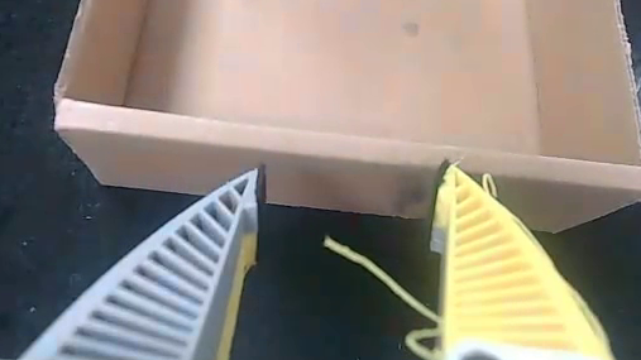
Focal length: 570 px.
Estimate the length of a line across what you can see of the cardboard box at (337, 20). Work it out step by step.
Physical span: about 16.5 cm
Endpoints: (76, 20), (621, 20)
Span in pixels = 621 - 76 = 545 px
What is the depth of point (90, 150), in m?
0.154
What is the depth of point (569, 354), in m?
0.079
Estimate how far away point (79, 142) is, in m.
0.149
